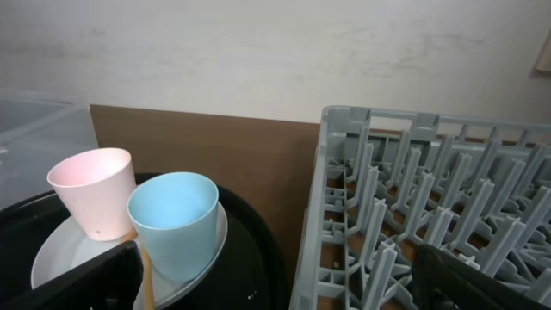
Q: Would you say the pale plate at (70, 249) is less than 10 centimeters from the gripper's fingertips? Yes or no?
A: No
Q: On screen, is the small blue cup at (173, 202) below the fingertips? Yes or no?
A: No
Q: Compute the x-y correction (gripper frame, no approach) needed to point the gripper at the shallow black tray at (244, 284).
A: Left: 2.9 centimeters, down: 15.4 centimeters
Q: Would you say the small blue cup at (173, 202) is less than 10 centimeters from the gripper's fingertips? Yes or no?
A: No
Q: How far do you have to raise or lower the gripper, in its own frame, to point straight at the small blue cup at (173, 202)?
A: Down: 8.8 centimeters
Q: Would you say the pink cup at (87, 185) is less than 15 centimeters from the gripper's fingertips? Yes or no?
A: No
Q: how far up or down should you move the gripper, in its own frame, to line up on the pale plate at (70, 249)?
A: Down: 14.3 centimeters
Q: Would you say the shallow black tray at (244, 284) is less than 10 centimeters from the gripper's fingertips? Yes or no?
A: No
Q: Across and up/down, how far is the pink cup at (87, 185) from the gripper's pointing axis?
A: Left: 17.3 centimeters, down: 6.2 centimeters
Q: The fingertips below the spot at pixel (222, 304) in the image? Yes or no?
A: No
